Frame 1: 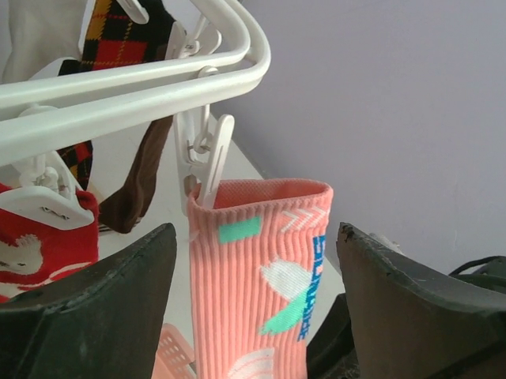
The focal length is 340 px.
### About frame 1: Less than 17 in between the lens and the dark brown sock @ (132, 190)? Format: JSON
{"value": true}

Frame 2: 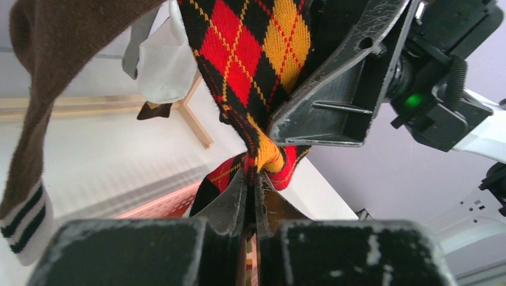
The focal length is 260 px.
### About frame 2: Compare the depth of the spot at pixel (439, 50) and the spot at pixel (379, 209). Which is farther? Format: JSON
{"value": "spot at pixel (379, 209)"}

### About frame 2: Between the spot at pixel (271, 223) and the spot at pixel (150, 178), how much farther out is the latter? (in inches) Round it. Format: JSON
{"value_in": 15}

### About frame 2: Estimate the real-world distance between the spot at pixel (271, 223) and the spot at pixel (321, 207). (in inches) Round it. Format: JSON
{"value_in": 27}

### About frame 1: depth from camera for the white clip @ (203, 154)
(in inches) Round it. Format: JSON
{"value_in": 6}

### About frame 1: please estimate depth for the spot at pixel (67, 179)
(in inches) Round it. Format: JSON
{"value_in": 5}

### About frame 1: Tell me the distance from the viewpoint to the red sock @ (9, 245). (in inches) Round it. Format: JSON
{"value_in": 6}

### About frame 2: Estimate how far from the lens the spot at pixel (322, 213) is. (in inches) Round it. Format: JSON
{"value_in": 27}

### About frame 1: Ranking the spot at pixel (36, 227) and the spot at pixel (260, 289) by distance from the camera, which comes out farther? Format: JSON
{"value": "spot at pixel (260, 289)"}

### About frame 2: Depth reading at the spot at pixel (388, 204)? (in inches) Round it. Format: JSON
{"value_in": 32}

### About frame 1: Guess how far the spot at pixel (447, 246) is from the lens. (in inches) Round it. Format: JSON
{"value_in": 26}

